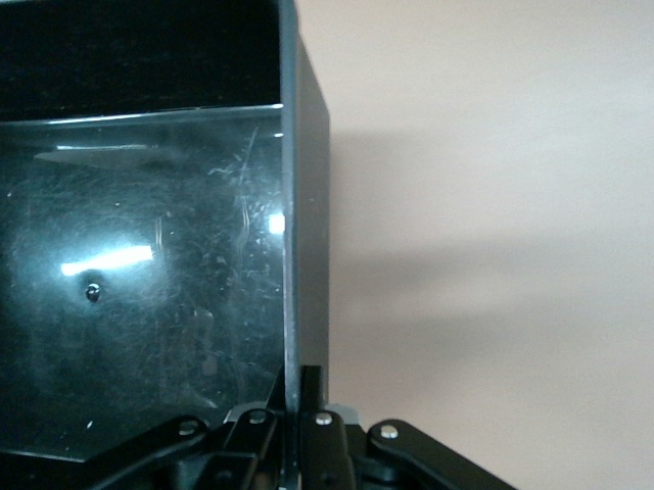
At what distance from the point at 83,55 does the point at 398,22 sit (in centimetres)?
23.3

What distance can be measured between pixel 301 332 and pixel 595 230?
0.995 ft

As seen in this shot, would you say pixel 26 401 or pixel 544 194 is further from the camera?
pixel 544 194

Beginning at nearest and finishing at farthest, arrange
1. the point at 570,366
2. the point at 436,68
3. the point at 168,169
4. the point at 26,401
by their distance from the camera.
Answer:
the point at 168,169 → the point at 26,401 → the point at 436,68 → the point at 570,366

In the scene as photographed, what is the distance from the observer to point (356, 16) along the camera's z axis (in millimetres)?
308

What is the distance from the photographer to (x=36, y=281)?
0.851 ft

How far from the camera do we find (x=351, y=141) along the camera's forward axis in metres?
0.31

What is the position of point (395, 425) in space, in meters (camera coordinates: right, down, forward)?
(0.019, 0.051, 0.111)

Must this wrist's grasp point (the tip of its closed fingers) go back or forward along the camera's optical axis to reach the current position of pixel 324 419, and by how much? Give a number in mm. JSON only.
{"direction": "back", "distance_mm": 47}

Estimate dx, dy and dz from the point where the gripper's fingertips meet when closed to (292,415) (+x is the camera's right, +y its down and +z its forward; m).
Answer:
(-0.001, -0.005, -0.036)

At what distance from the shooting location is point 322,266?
7.22 inches

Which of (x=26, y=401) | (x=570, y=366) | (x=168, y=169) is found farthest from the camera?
(x=570, y=366)

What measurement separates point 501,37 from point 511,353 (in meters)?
0.26

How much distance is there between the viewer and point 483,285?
12.86 inches

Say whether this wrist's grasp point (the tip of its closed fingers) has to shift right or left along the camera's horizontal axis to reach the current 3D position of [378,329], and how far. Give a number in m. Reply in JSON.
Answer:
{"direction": "right", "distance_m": 0.051}

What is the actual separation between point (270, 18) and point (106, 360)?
0.768 feet

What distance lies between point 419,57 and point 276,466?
0.30m

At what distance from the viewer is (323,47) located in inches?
12.14

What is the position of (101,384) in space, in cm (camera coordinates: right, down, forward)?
(-15.2, 9.2, 26.1)

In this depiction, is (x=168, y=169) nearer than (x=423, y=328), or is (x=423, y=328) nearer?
(x=168, y=169)

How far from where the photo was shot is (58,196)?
0.25 metres

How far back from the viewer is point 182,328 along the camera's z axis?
9.89 inches

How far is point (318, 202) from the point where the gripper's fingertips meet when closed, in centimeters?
7.9

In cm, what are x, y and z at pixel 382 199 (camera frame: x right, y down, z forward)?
(4.3, -3.8, 31.8)

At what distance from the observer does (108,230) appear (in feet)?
0.82

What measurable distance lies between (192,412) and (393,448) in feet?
0.64
